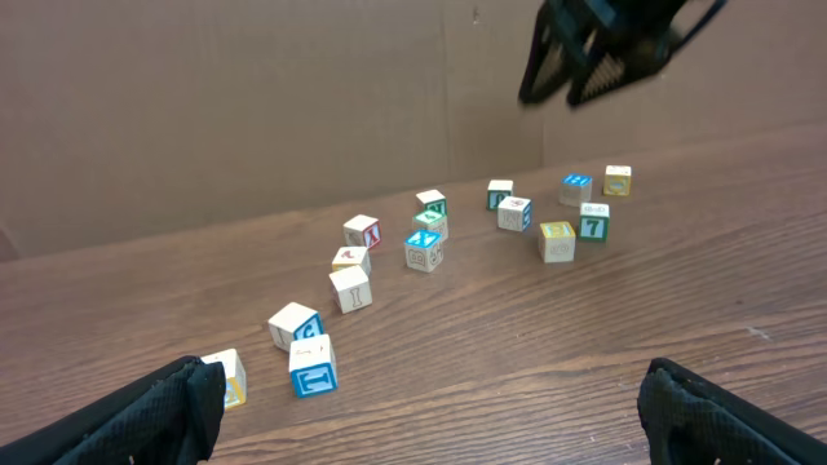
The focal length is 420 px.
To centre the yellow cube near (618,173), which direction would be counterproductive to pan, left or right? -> left
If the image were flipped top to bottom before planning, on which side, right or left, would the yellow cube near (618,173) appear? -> right
